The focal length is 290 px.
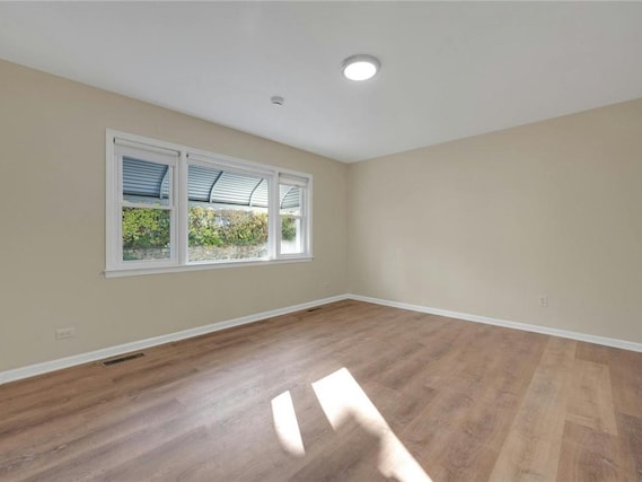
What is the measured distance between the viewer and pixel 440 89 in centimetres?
287

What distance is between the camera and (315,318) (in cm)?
427

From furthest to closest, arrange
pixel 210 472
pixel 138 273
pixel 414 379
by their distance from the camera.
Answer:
pixel 138 273
pixel 414 379
pixel 210 472

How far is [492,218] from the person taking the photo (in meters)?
3.99

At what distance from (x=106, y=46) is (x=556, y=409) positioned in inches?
166

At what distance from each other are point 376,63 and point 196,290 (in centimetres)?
307

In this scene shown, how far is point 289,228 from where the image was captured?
16.0 feet

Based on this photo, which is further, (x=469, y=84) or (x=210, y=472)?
(x=469, y=84)

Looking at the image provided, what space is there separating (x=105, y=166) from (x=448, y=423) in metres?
3.65

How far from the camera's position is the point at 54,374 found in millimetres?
2568

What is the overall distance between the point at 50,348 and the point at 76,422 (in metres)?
1.12

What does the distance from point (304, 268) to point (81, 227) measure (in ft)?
9.69

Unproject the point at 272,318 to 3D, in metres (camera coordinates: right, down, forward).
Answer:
(-0.70, 1.13, 4.27)

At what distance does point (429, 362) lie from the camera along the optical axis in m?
2.79

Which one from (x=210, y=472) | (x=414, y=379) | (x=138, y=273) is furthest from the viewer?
(x=138, y=273)

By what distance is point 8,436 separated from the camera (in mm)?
1782

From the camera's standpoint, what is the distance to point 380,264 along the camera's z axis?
205 inches

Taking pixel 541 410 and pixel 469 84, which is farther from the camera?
pixel 469 84

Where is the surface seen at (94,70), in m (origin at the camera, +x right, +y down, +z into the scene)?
(-1.97, -1.48, 2.58)

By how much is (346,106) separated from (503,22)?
1579mm

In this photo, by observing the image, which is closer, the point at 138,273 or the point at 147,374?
the point at 147,374

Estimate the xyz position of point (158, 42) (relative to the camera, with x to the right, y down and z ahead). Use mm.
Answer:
(-1211, -1481, 2208)

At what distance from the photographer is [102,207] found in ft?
9.50
